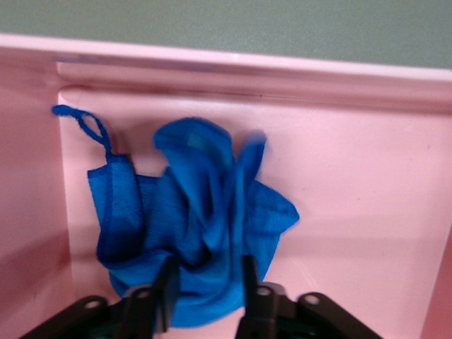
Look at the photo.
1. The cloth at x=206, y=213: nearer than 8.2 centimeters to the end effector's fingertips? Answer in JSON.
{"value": true}
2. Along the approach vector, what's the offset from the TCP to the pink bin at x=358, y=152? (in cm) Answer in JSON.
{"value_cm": 4.0}
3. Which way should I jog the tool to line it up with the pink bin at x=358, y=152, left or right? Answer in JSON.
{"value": "right"}
